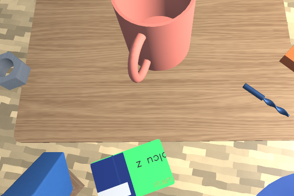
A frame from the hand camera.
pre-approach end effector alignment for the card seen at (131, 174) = 5 cm left, then 11 cm down
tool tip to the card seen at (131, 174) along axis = 12 cm
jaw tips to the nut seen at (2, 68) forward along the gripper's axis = 21 cm
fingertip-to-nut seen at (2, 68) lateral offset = 22 cm left
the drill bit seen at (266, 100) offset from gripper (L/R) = 11 cm right
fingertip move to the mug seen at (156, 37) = 2 cm left, then 4 cm up, then 15 cm forward
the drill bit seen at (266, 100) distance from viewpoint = 27 cm
